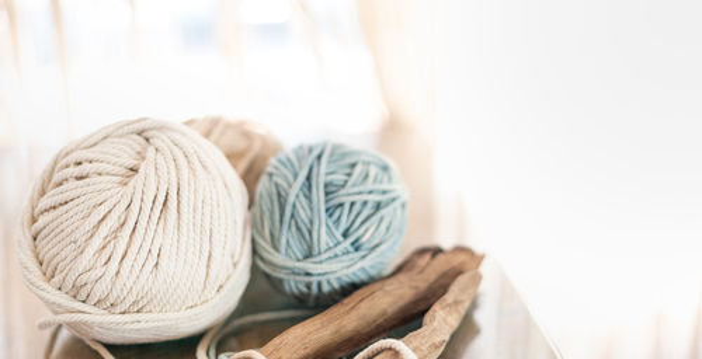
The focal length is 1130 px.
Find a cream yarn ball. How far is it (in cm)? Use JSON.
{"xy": [136, 234], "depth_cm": 57.9}
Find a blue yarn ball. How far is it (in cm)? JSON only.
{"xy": [327, 220], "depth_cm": 63.8}
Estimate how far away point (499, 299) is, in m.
0.69
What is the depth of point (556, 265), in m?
0.83
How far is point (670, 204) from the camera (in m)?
0.73
